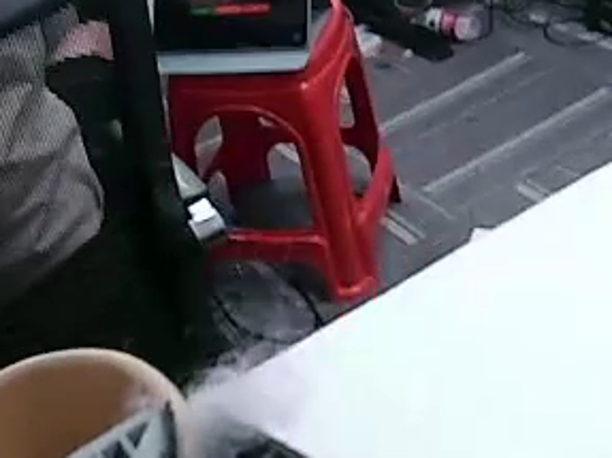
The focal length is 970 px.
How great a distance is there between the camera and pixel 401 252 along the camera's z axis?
158.0 cm

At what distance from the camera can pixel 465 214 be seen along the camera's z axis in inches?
64.18

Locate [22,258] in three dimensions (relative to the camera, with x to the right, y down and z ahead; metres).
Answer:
(-0.198, 0.021, 0.664)

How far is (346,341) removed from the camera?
1.646ft

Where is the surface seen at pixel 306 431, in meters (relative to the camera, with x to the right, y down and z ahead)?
(0.000, 0.097, 0.466)

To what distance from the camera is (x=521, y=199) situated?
5.397ft

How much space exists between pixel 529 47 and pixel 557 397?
5.122 feet

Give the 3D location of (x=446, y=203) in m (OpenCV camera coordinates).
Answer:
(0.234, -0.043, 1.652)

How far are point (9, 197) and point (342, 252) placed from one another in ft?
2.67

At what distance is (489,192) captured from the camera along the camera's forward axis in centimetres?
166.0

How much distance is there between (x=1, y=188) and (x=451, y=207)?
3.644 feet

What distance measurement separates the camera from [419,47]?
1.97m

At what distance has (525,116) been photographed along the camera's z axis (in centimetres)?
179.8

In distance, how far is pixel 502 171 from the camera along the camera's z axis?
1697 mm

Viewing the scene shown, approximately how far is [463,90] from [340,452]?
148.1cm

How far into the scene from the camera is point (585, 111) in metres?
1.79

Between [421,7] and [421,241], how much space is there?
677mm
